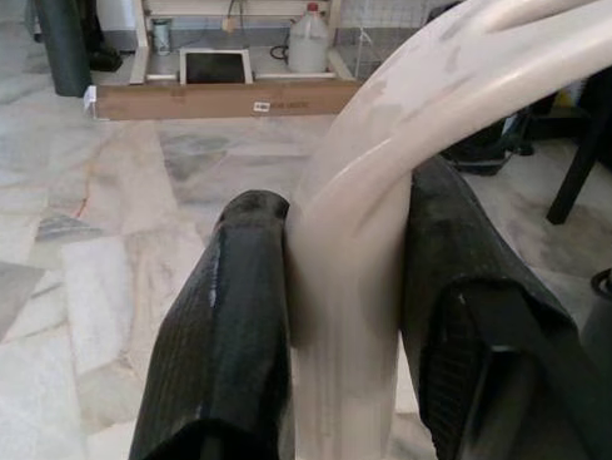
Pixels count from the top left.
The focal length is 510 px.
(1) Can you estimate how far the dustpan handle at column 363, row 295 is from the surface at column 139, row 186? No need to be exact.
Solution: 130 cm
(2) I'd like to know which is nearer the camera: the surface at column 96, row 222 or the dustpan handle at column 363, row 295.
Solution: the dustpan handle at column 363, row 295
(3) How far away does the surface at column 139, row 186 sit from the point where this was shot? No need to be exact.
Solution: 129 cm
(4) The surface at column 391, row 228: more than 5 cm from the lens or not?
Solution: yes
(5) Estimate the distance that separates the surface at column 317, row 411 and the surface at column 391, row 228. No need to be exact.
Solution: 5 cm
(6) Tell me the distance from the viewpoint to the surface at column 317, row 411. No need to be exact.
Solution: 10 cm
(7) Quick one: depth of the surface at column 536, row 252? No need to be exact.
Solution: 121 cm
